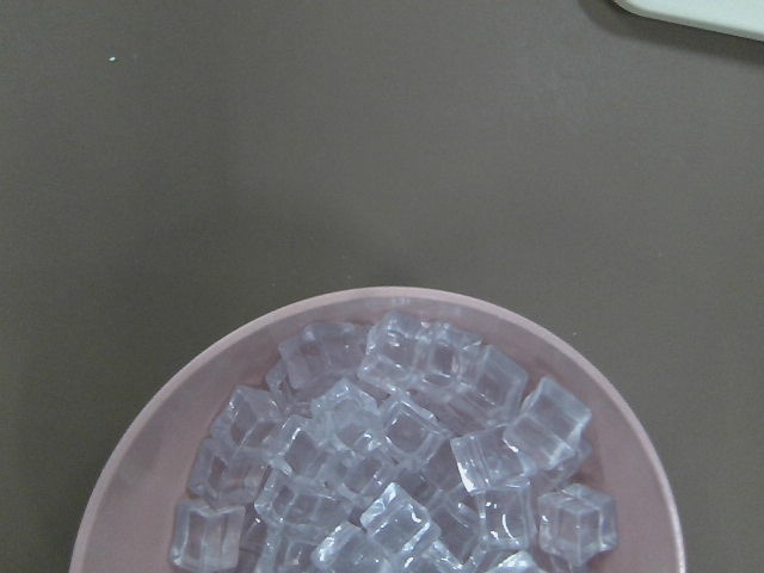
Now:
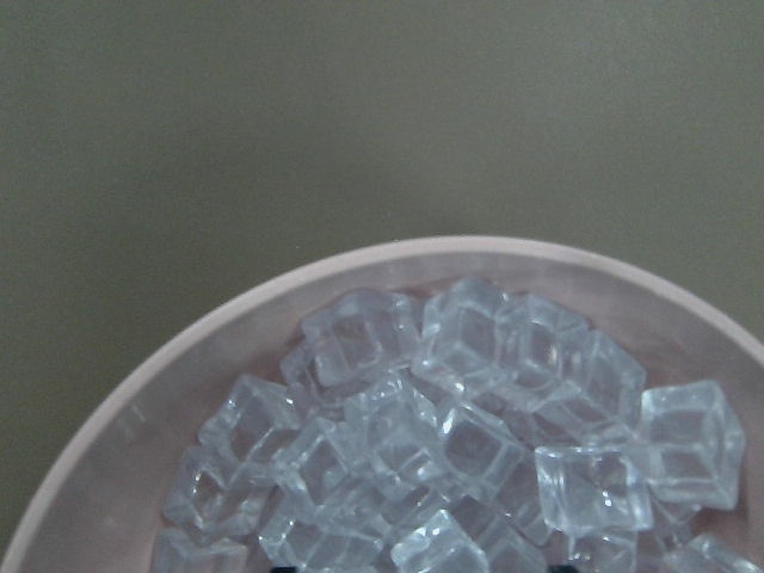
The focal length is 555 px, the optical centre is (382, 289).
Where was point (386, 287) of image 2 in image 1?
[337, 319]
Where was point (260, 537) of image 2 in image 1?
[256, 504]
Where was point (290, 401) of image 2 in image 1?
[273, 403]
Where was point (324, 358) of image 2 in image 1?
[294, 371]
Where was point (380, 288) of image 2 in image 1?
[333, 320]
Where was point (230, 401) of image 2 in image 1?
[231, 404]
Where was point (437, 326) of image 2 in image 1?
[373, 345]
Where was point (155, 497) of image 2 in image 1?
[179, 475]
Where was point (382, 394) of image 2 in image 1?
[337, 395]
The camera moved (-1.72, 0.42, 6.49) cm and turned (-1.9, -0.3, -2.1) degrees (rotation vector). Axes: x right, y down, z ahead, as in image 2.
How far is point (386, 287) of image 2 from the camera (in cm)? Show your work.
Same point in image 1: (337, 319)
Lens distortion: small
With the camera's turn undone = (337, 319) rotated by (1.9, 0.3, 2.1) degrees = (339, 299)
Parallax in x = 339 − 386 = -47 px
Pixels from centre = 339 − 382 = -43 px
Depth = (focal length × move right − pixels from centre × move ahead) ÷ parallax = (555 × (-1.72) − (-43) × 6.49) ÷ (-47) = (-954.6 − (-279.07)) ÷ (-47) = -675.53 ÷ (-47) = 14.4 cm
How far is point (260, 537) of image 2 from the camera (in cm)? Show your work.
Same point in image 1: (256, 504)
Lens distortion: small
With the camera's turn undone = (256, 504) rotated by (1.9, 0.3, 2.1) degrees = (253, 478)
Parallax in y = 478 − 537 = -59 px
Pixels from centre = 478 − 289 = 189 px
Depth = (focal length × move down − pixels from centre × move ahead) ÷ parallax = (555 × 0.42 − 189 × 6.49) ÷ (-59) = (233.1 − 1226.61) ÷ (-59) = -993.51 ÷ (-59) = 16.8 cm
